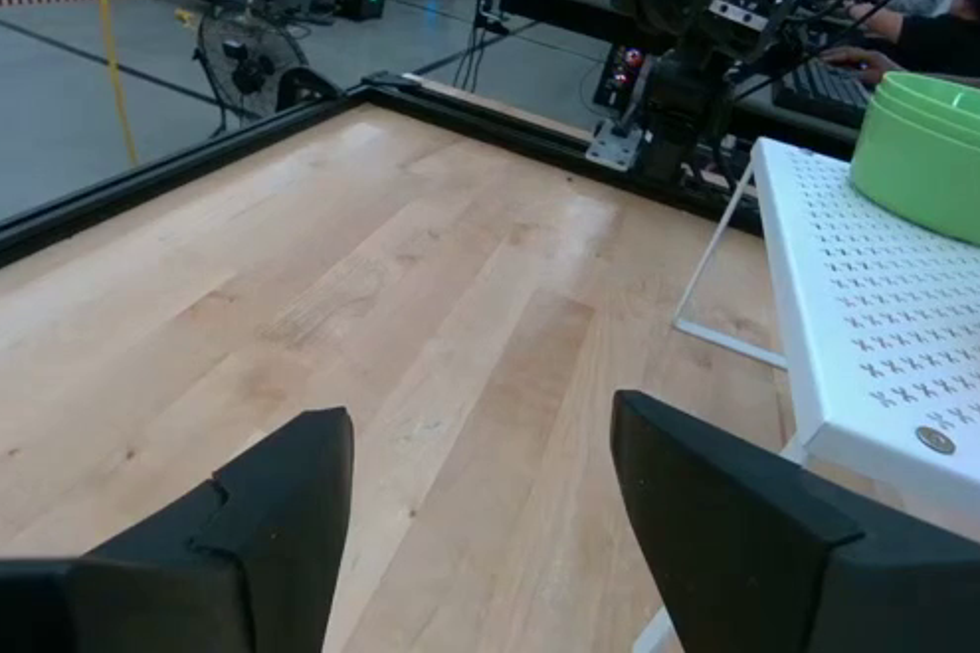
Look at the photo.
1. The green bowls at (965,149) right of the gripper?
Yes.
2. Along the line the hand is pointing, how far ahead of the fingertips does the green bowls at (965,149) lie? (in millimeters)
Estimated 240 mm.
